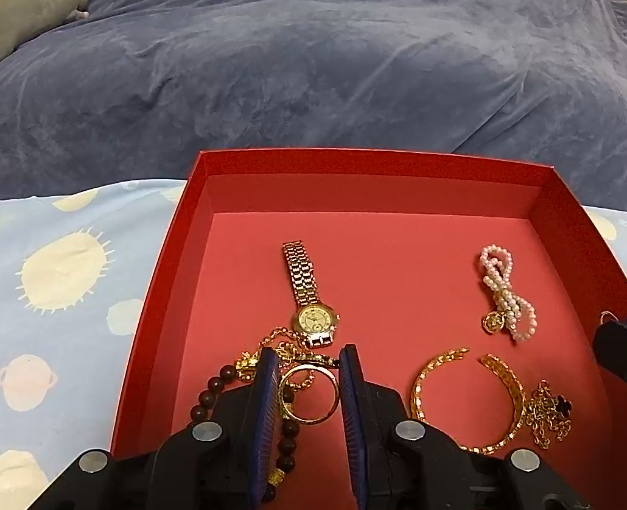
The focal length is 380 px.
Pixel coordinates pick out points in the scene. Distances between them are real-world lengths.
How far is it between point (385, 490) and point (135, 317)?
16.9 centimetres

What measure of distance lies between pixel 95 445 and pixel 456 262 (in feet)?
0.743

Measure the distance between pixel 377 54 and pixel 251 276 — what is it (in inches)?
21.09

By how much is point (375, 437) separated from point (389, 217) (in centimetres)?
18.9

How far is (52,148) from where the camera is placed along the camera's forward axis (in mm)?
631

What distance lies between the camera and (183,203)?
0.185 meters

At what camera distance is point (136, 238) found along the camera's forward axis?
228mm

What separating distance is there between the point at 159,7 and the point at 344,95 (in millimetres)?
599

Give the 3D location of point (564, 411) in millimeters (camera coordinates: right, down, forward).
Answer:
(131, 80, 152)

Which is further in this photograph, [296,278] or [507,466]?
[296,278]

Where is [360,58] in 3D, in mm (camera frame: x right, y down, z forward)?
(81, -338, 583)

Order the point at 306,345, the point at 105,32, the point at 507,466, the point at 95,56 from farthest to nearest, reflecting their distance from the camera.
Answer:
the point at 105,32, the point at 95,56, the point at 306,345, the point at 507,466

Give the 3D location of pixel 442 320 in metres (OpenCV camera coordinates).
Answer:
(0.070, 0.036, 0.196)

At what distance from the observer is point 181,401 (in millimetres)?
160

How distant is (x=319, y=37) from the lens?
585 millimetres

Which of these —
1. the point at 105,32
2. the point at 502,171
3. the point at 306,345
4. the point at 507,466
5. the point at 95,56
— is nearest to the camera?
the point at 507,466

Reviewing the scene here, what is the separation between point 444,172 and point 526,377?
135mm

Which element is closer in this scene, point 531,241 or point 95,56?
point 531,241

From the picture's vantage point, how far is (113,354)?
173 millimetres

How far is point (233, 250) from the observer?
0.742 feet

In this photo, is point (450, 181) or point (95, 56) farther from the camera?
point (95, 56)

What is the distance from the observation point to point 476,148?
65.3 centimetres

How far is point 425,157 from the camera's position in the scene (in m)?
0.223
